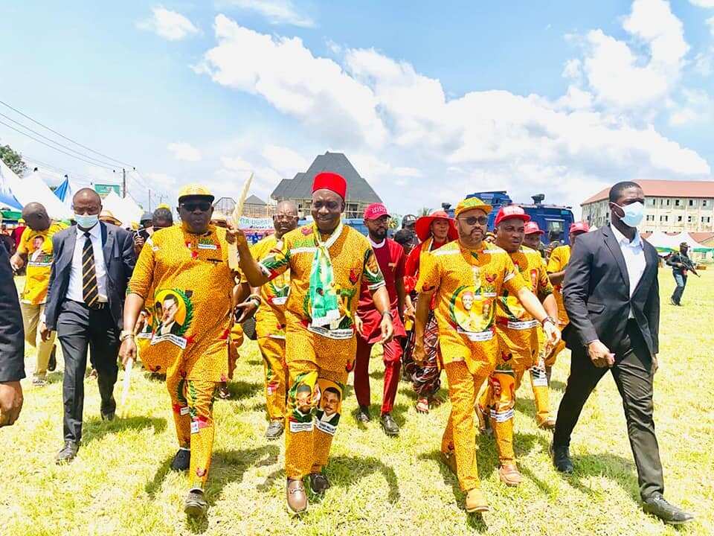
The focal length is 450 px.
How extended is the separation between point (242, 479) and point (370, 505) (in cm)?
112

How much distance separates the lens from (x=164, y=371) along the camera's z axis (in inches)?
138

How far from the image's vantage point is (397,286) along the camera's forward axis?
5.27 metres

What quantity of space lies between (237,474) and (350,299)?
186 centimetres

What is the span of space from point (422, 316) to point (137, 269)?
236 cm

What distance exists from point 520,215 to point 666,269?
143 feet

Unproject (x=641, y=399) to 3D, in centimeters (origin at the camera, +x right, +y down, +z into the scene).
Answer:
(221, 102, 352)

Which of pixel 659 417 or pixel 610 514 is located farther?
pixel 659 417

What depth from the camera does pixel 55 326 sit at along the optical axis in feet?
14.3

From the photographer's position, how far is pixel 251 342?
30.5ft

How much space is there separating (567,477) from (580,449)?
657mm

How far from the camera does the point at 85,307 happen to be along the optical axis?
4395mm

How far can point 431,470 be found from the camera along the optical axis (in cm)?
407

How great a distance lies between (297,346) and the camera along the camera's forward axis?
3.38 metres

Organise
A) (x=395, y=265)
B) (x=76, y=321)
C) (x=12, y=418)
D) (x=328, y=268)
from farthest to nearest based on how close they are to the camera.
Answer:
(x=395, y=265) > (x=76, y=321) > (x=328, y=268) > (x=12, y=418)

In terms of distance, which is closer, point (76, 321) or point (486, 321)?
point (486, 321)

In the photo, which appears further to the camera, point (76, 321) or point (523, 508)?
point (76, 321)

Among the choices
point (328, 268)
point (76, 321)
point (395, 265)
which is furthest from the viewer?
point (395, 265)

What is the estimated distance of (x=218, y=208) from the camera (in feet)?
13.8

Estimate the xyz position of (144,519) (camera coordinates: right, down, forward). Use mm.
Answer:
(-1516, 1797, 3230)

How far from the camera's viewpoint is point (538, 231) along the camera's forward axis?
18.5ft

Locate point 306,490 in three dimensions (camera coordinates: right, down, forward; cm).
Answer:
(-41, 180, 367)

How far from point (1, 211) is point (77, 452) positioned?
16640 mm
